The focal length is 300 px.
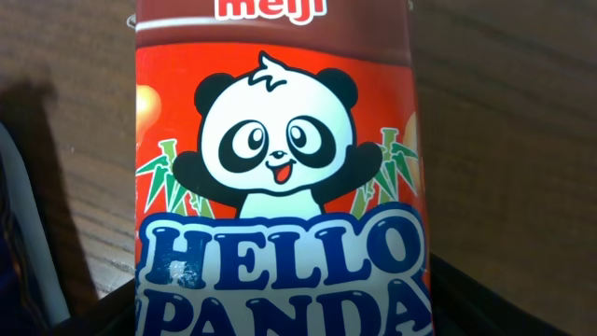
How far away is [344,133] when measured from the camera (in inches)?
2.58

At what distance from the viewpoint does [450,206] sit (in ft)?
0.338

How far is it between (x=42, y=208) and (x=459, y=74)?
155 millimetres

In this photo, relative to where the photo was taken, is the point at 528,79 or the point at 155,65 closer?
the point at 155,65

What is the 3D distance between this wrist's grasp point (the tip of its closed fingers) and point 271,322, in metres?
0.035

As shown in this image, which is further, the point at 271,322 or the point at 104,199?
the point at 104,199

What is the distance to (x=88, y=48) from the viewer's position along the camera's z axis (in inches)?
4.36

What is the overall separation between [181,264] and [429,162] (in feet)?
0.278

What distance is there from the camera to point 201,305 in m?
0.061

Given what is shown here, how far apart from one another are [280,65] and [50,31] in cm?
10.3

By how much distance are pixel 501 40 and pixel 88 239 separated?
163mm

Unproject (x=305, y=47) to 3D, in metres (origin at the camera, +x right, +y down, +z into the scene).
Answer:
(0.002, -0.026, 0.067)

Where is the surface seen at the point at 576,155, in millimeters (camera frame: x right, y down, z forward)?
(98, -4, 104)

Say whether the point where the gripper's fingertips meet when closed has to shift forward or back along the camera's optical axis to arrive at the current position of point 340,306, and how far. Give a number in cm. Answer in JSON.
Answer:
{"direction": "back", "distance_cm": 3.4}

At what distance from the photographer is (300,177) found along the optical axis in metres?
0.064

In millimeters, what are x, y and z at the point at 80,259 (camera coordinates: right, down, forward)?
(-74, 32, 103)

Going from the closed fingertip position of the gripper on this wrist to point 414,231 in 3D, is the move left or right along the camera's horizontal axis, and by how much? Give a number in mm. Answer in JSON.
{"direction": "right", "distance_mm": 26}

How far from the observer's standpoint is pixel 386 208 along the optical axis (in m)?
0.064

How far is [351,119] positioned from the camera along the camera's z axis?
66 mm

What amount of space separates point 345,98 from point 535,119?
8.4 cm

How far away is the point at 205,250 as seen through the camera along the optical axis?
0.204 ft

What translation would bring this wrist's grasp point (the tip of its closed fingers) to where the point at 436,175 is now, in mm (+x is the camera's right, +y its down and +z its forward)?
(49, -32, 10)

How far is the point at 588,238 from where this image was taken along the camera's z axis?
0.333 ft
